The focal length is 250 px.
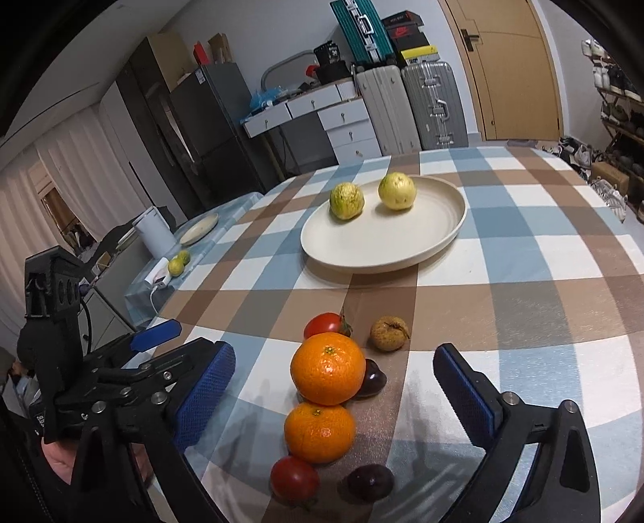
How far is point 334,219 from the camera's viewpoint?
0.346 metres

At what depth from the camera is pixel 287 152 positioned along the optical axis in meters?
2.170

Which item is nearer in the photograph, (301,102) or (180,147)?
(301,102)

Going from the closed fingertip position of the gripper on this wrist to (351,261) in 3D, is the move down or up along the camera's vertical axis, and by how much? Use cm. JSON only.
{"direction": "up", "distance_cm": 5.5}

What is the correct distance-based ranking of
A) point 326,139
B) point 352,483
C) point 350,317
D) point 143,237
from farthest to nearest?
point 326,139, point 143,237, point 350,317, point 352,483

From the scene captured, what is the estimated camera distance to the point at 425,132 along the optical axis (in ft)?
4.771

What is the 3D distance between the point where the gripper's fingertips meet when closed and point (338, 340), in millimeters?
9

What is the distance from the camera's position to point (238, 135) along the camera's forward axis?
1.800m

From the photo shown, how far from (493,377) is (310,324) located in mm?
143

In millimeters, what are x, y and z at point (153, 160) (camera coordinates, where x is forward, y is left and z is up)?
(2196, 2230, 1468)

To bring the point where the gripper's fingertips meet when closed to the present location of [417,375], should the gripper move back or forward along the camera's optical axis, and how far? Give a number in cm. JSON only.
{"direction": "forward", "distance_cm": 2.6}

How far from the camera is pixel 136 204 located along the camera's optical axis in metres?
2.564

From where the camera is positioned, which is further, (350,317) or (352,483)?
(350,317)

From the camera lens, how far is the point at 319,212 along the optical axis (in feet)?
1.128

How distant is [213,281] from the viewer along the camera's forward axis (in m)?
0.364

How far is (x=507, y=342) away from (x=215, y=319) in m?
0.311

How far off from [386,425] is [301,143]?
2441 mm

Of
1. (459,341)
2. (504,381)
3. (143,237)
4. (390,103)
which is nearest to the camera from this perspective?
(504,381)

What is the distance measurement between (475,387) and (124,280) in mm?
1430

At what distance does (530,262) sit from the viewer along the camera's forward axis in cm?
18.0

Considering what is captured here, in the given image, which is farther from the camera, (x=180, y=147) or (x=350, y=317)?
(x=180, y=147)

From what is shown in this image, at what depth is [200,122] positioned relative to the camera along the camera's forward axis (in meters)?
1.737

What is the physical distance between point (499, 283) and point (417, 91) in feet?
5.581

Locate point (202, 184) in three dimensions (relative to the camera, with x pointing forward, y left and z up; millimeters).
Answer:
(2332, 1461, 1054)

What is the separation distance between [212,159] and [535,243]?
260.1cm

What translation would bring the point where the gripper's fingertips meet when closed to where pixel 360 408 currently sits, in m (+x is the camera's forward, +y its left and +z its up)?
(0.022, -0.018, -0.052)

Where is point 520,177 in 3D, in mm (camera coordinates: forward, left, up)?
(286, -299, 161)
